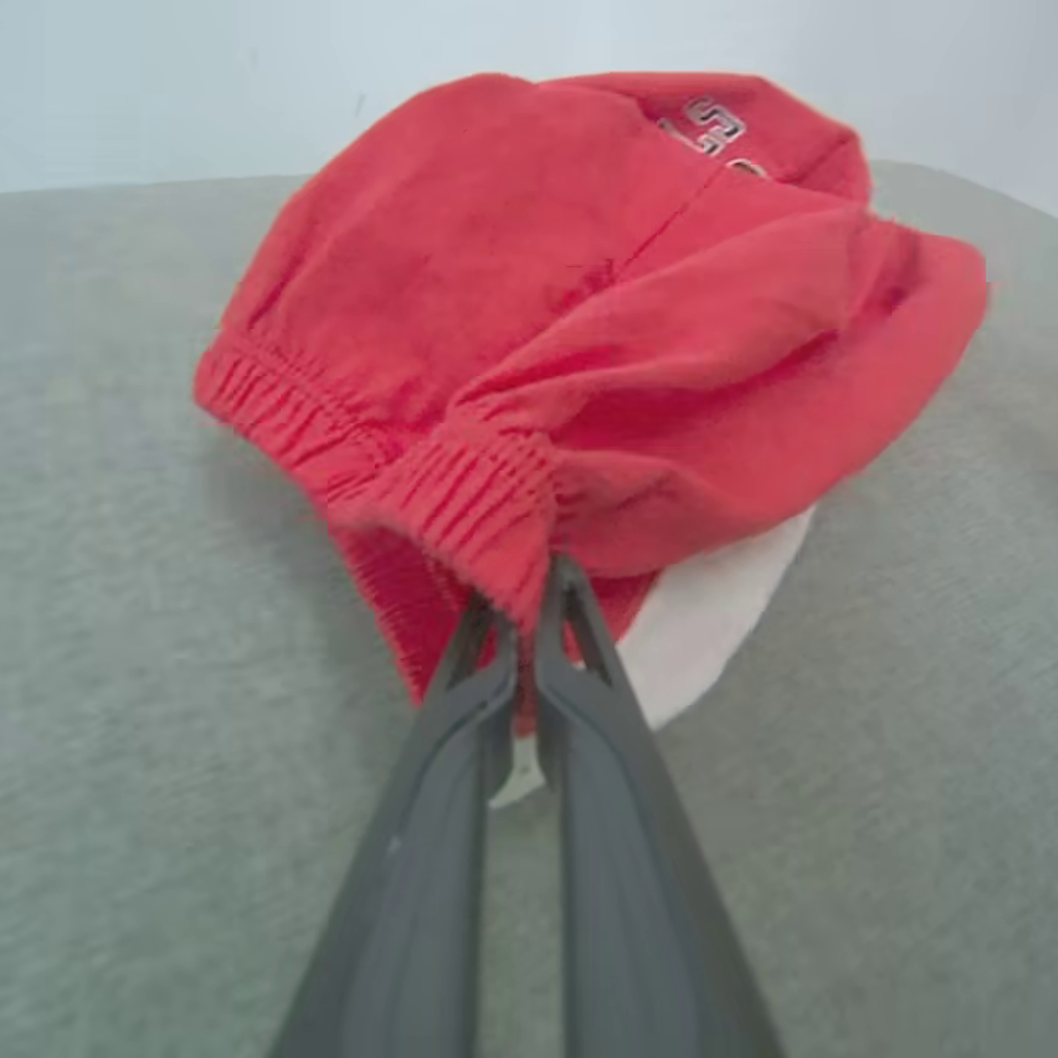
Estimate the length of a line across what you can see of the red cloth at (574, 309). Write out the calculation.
True size ≈ 13.3 cm
Opposite edges: (417, 97), (742, 536)
Size in the image = sqrt((742 - 417)^2 + (536 - 97)^2) = 546 px
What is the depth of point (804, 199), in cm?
22.3
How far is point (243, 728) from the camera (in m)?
0.14
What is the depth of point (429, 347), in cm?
15.9
